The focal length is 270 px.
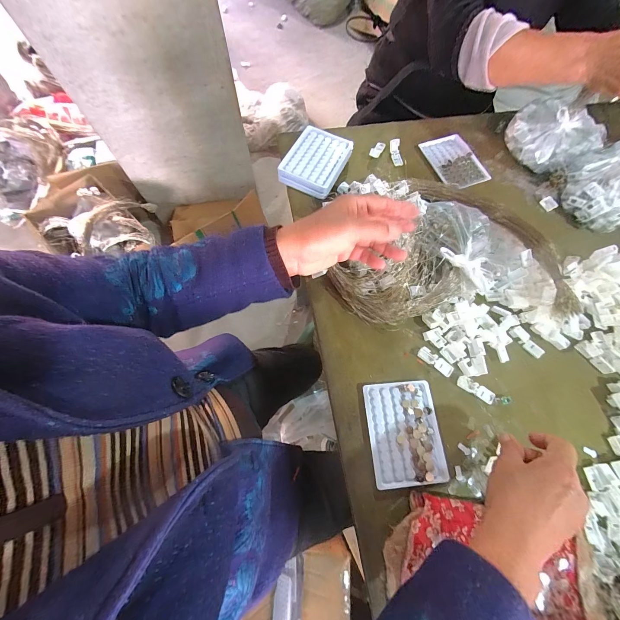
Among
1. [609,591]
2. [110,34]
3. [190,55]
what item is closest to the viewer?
[609,591]

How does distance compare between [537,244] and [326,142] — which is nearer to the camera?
[537,244]

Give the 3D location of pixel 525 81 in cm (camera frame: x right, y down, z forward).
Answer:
(35.1, -37.4, 44.4)

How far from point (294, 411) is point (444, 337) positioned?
0.557m

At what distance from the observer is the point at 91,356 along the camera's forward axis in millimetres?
198

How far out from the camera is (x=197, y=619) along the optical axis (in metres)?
0.168

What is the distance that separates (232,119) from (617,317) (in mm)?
1061

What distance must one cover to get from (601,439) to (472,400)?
189 millimetres

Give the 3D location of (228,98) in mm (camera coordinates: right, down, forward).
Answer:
(-244, -636, 820)

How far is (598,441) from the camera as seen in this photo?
1.281 feet

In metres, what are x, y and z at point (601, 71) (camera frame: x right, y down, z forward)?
(0.409, -0.335, 0.382)

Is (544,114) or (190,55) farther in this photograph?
(190,55)

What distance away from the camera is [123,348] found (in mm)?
221

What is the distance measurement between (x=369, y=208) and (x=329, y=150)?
28.0 cm

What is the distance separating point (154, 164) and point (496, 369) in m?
1.117

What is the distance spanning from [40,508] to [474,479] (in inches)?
17.63

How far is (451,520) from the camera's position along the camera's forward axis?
0.332 m

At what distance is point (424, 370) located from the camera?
0.413 metres

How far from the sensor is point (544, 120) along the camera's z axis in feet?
1.719

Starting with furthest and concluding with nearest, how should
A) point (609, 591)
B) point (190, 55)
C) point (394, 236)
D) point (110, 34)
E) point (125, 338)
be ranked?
point (190, 55) → point (110, 34) → point (609, 591) → point (394, 236) → point (125, 338)

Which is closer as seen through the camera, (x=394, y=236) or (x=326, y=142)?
(x=394, y=236)

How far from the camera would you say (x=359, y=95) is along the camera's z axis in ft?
2.711

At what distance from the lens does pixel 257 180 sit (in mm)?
1403
